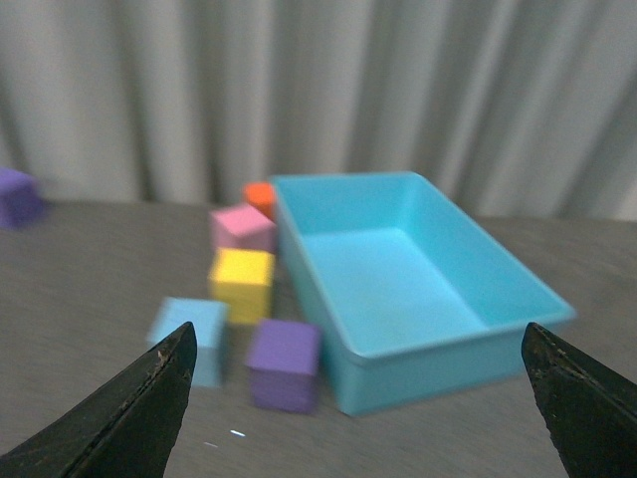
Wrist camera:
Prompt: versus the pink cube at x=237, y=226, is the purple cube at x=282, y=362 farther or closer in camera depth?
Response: closer

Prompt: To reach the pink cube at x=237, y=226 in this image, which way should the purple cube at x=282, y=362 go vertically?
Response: up

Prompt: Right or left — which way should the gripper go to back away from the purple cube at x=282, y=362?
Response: right

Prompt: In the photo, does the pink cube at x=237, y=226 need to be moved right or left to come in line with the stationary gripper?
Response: right

